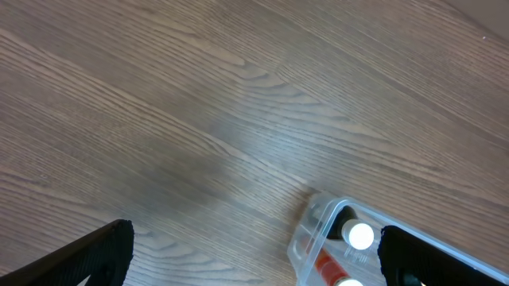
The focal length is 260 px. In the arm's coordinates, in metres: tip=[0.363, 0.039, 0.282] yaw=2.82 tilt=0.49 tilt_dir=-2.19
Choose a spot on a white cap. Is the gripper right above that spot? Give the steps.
White cap: pixel (358, 233)
Spot straight below the gripper: (224, 169)
Gap right in the picture ≈ 0.145 m
Gap up in the picture ≈ -0.064 m
Picture right, in the arm's axes = (cos(yaw), sin(yaw)) = (cos(2.82), sin(2.82)) = (-0.949, 0.316)
Picture up, in the arm's axes = (-sin(yaw), cos(yaw)) = (-0.316, -0.949)
Move = gap right · picture right + gap up · picture up = 0.145 · (-0.949, 0.316) + (-0.064) · (-0.316, -0.949) = (-0.117, 0.107) m
New position = tip + move = (0.363, 0.039) + (-0.117, 0.107) = (0.246, 0.146) m
Distance to move = √((-0.117)² + 0.107²) = 0.159 m
Lined up (within 0.02 m)? 0.159 ≥ 0.02, so no
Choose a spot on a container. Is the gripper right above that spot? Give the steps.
Container: pixel (359, 261)
Spot straight below the gripper: (224, 169)
Gap right in the picture ≈ 0.216 m
Gap up in the picture ≈ -0.149 m
Picture right, in the arm's axes = (cos(yaw), sin(yaw)) = (cos(2.82), sin(2.82)) = (-0.949, 0.316)
Picture up, in the arm's axes = (-sin(yaw), cos(yaw)) = (-0.316, -0.949)
Move = gap right · picture right + gap up · picture up = 0.216 · (-0.949, 0.316) + (-0.149) · (-0.316, -0.949) = (-0.158, 0.210) m
New position = tip + move = (0.363, 0.039) + (-0.158, 0.210) = (0.205, 0.249) m
Distance to move = √((-0.158)² + 0.210²) = 0.263 m
Lined up (within 0.02 m)? 0.263 ≥ 0.02, so no
